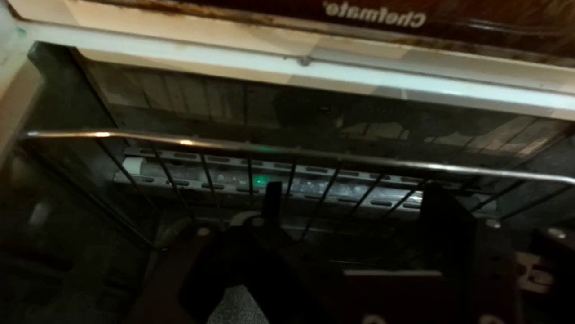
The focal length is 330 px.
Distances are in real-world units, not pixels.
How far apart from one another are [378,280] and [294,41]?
0.372ft

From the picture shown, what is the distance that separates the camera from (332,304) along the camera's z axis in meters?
0.07

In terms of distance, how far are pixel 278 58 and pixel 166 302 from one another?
0.12 meters

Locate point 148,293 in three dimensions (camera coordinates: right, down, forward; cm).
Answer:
(-3.7, 3.4, 8.5)

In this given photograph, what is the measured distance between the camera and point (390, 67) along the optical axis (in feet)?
0.55

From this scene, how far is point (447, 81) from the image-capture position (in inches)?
6.66

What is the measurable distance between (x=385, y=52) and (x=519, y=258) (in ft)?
0.34

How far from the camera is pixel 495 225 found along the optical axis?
121 mm

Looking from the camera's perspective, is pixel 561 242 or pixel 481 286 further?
pixel 561 242

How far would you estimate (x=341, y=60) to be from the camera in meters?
0.16

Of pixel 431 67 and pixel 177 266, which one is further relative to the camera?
pixel 431 67

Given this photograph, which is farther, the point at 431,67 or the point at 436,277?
the point at 431,67

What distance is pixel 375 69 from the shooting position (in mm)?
167

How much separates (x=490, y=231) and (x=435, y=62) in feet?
0.28

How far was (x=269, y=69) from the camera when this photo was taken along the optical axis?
6.42 inches

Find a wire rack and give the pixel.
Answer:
(296, 152)

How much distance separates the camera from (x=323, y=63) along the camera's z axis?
0.17m

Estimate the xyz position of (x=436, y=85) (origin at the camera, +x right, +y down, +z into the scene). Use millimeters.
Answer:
(75, -40, 168)
